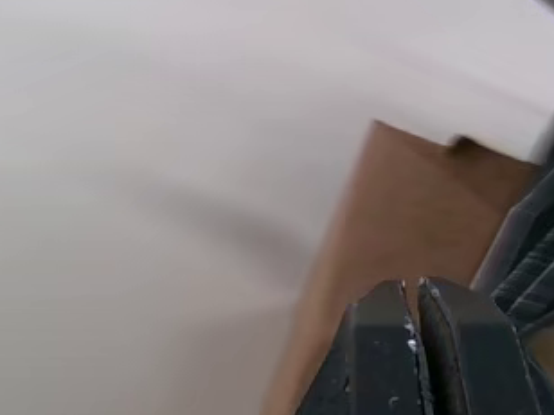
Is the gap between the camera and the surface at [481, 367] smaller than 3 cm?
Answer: No.
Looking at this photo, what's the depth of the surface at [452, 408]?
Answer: 6.5 cm.
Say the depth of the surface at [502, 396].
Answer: 6.3 cm.
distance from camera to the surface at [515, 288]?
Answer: 10.0 cm.
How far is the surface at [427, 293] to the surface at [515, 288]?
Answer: 2.4 cm.
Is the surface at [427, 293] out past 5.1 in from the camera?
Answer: No.
